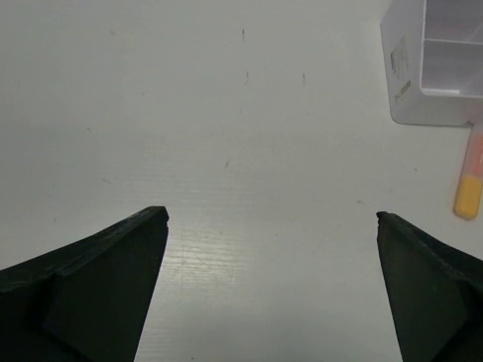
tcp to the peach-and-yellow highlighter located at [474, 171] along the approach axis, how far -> 7.5 inches
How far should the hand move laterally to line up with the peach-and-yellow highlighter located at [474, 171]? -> Right by 8.3 inches
